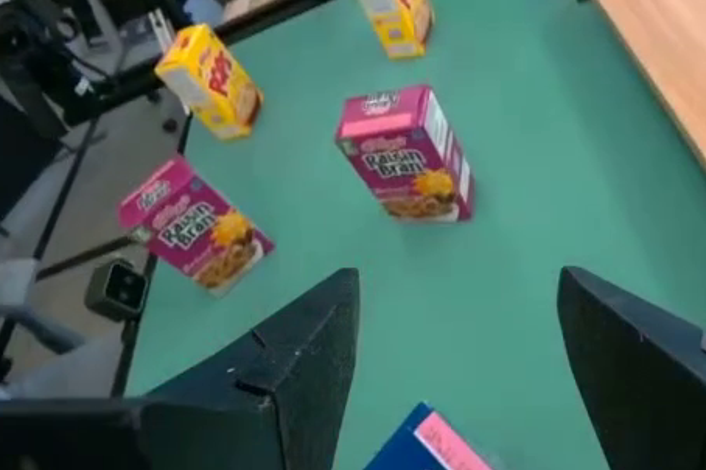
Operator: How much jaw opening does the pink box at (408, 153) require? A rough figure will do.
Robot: 8 centimetres
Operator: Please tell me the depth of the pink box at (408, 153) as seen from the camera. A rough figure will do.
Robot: 37 centimetres
